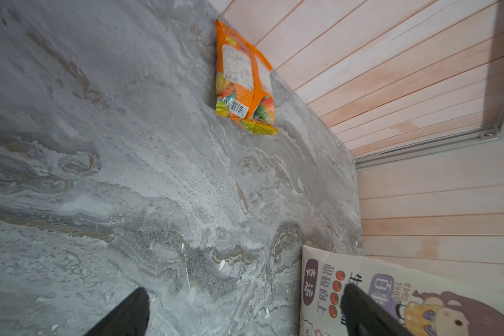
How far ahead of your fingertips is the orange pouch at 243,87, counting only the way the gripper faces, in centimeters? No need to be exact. 25 centimeters
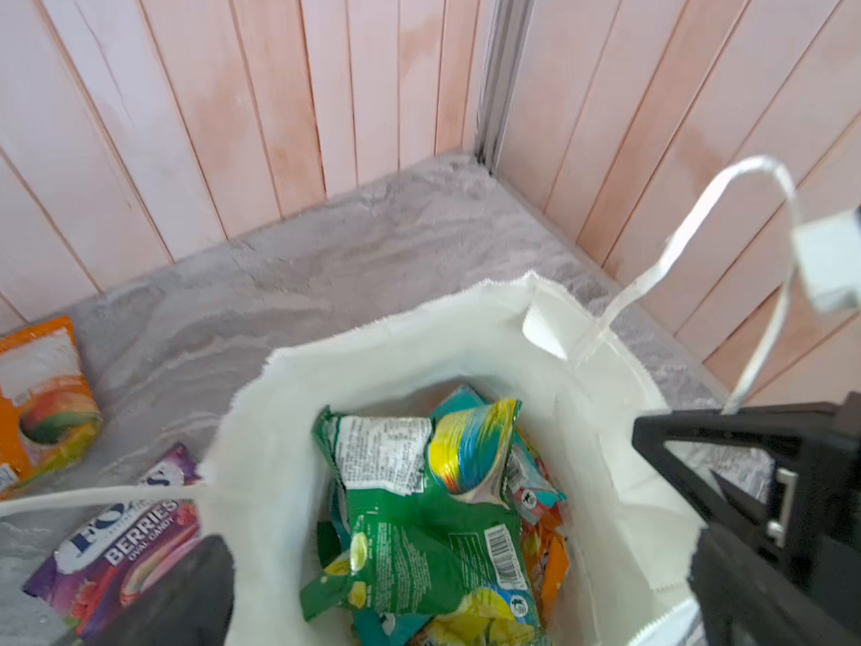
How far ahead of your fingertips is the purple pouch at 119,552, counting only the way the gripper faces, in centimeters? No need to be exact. 17 centimeters
